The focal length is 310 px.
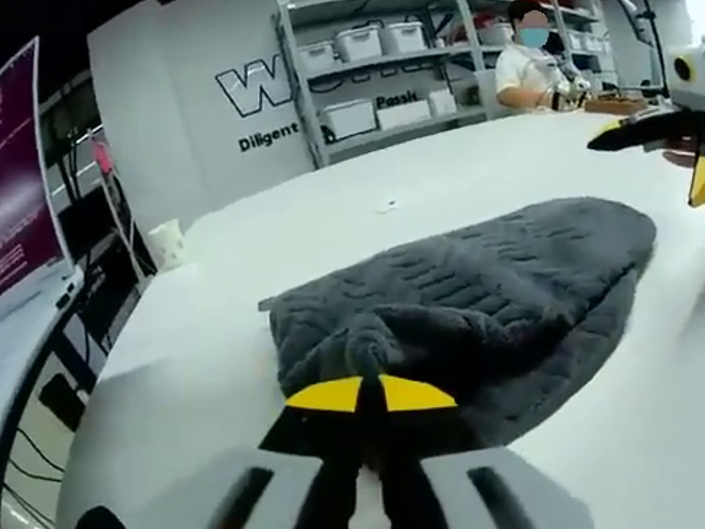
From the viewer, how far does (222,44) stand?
1.944 m

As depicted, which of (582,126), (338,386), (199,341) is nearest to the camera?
(338,386)

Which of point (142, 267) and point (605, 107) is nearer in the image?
point (605, 107)

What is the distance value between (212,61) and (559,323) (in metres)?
2.847

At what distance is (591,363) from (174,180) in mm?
2658

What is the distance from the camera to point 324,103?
241.3cm

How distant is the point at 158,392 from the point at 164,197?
242.6 centimetres

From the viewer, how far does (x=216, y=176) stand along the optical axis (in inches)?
93.14

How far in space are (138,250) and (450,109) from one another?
9.835 ft

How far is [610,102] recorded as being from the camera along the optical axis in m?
0.799

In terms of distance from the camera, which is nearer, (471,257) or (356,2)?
(471,257)

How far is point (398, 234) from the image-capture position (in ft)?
1.277

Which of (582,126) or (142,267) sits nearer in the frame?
(582,126)

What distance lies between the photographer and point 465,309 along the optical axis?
0.170m

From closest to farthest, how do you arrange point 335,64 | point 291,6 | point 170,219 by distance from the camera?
point 291,6
point 335,64
point 170,219

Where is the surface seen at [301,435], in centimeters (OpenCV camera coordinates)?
(-1.5, 4.8, 7.5)

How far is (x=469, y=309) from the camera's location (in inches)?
6.63

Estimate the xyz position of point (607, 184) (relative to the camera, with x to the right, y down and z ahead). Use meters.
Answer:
(0.382, -0.112, 0.329)

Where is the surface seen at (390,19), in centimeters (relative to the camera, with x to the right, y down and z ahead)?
(33.3, -232.8, 222.5)

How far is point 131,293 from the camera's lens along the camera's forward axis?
1.999 metres

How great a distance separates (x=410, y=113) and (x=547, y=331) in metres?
2.513

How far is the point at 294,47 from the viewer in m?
1.635

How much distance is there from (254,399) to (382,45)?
248.8cm
